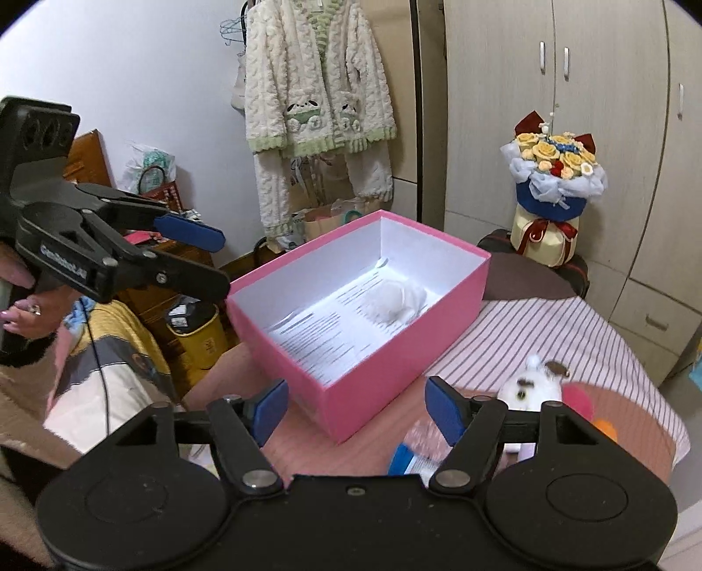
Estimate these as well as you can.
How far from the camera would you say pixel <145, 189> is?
Roughly 1.119 meters
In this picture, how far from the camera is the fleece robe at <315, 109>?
Roughly 0.920 meters
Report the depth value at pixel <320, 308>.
Roughly 0.496 meters
